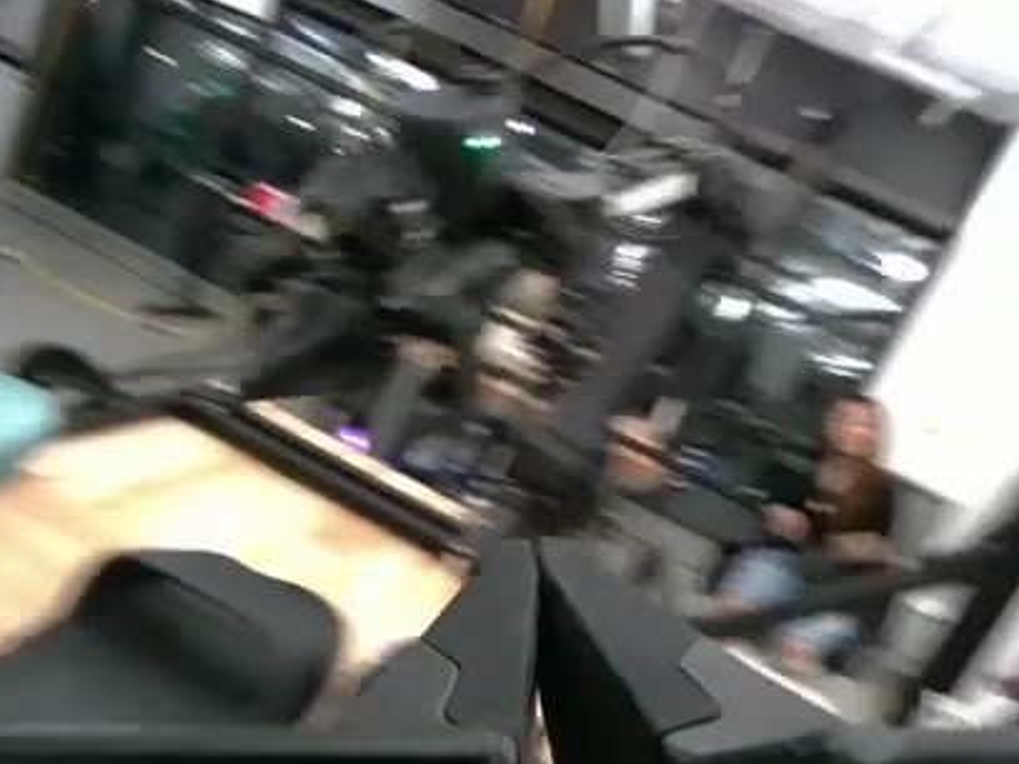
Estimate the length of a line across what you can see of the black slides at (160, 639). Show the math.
Physical size ≈ 12.4 cm
Endpoints: (25, 643), (340, 635)
Size in pixels = sqrt((340 - 25)^2 + (643 - 635)^2) = 315 px
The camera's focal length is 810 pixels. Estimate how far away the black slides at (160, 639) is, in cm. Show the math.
Depth = focal length * physical size / size in pixels = 810 * 12.4 / 315 = 31.9 cm
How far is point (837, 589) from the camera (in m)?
0.720
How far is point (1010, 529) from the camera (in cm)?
67.6
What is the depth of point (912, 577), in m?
0.703
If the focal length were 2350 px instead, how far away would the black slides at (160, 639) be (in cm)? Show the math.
Depth = focal length * physical size / size in pixels = 2350 * 12.4 / 315 = 92.5 cm
